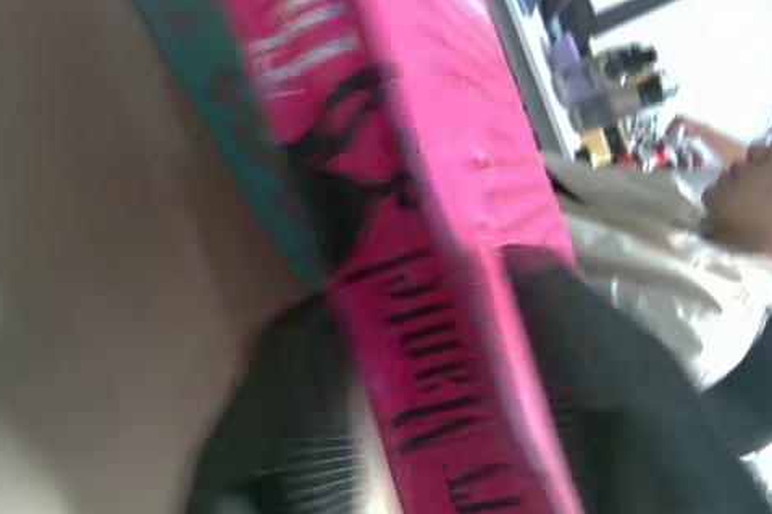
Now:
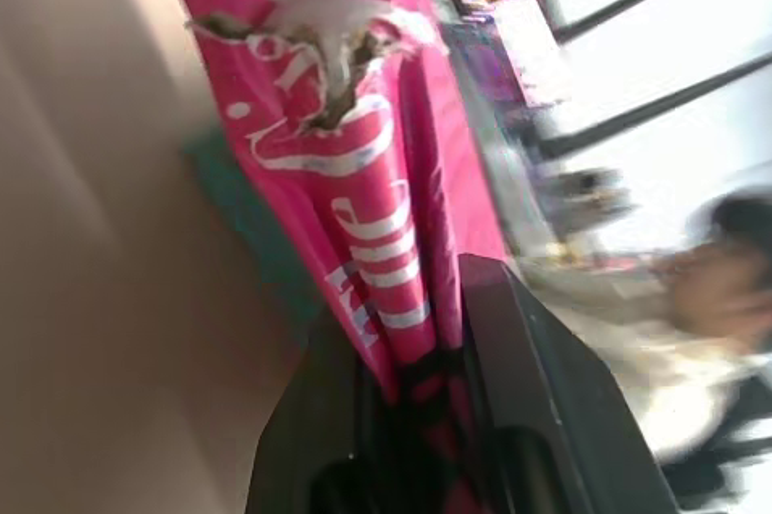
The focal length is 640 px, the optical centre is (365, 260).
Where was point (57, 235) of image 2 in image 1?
out of view
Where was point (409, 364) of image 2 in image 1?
moved
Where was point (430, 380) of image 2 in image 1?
moved
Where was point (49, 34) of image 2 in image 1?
out of view
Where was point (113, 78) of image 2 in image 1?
out of view
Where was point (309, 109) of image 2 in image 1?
moved
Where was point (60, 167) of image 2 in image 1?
out of view
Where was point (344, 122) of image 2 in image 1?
moved
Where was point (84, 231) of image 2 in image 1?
out of view
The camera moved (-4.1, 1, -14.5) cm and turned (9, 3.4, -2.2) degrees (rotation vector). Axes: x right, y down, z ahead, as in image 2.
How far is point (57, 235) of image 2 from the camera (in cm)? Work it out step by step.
In image 1: out of view, so can't triangulate
Depth ≈ 12.4 cm
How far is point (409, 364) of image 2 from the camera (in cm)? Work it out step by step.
In image 1: it moved, so can't triangulate
Depth ≈ 7.0 cm
